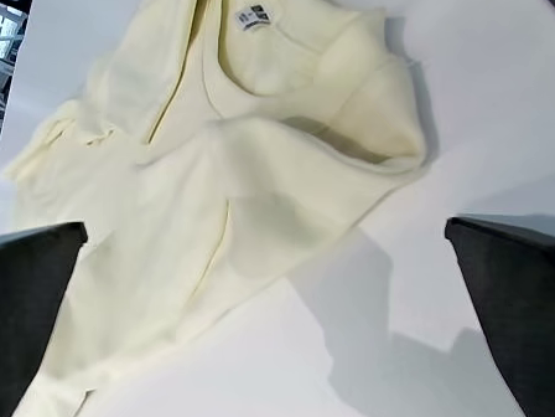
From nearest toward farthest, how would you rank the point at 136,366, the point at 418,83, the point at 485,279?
the point at 485,279 → the point at 418,83 → the point at 136,366

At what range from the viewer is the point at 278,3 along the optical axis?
0.613 ft

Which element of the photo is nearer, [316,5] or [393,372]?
[393,372]

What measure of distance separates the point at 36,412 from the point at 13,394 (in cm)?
23.7

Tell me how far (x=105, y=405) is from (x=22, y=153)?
0.36 meters

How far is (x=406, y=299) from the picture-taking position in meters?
0.11

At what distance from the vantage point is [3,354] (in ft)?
0.23

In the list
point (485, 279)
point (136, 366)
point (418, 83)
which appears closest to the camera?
point (485, 279)

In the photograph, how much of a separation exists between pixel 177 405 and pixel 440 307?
0.13 m

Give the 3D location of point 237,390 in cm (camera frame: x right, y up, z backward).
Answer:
(-1.6, -7.4, -15.0)

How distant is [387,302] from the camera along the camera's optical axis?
11.5 cm

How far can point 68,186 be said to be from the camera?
335 millimetres

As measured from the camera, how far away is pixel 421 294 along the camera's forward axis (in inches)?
4.26

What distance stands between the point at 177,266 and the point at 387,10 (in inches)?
5.55

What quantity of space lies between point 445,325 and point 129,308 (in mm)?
166

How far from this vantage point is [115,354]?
0.667 ft

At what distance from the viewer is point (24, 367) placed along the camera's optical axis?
76 mm

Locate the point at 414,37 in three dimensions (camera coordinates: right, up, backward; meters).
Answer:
(0.048, 0.060, -0.133)

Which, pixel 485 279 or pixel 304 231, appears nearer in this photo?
pixel 485 279

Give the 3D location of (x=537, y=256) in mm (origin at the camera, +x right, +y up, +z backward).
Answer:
(44, -8, -61)

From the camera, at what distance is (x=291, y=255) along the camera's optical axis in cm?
13.7

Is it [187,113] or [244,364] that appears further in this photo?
[187,113]

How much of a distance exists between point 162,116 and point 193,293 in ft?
0.43
